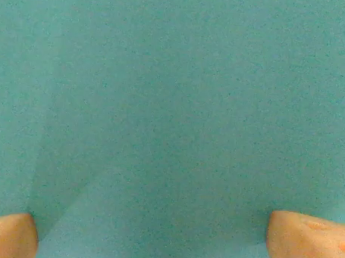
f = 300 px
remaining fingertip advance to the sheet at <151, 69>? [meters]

0.005

